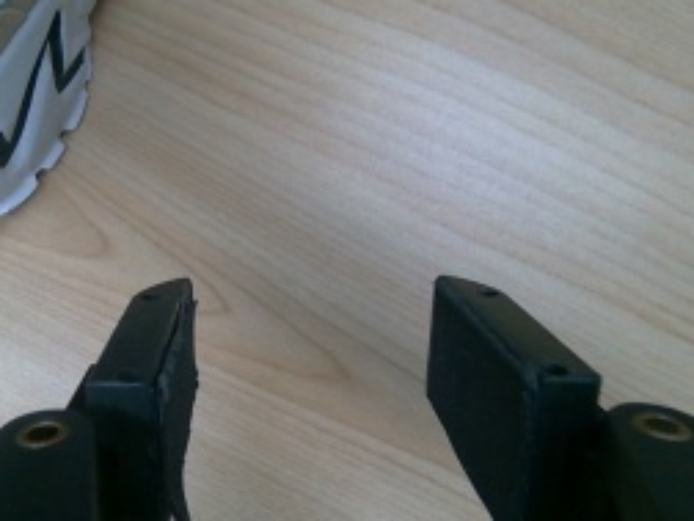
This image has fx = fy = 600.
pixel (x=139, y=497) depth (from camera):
71 millimetres.
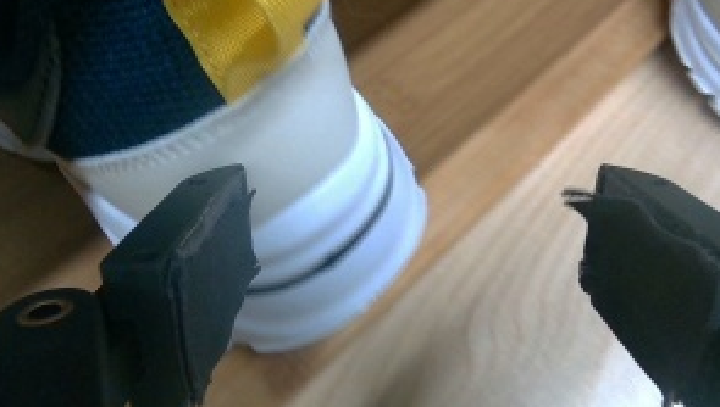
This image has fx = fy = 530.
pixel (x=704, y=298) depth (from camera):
71 millimetres.
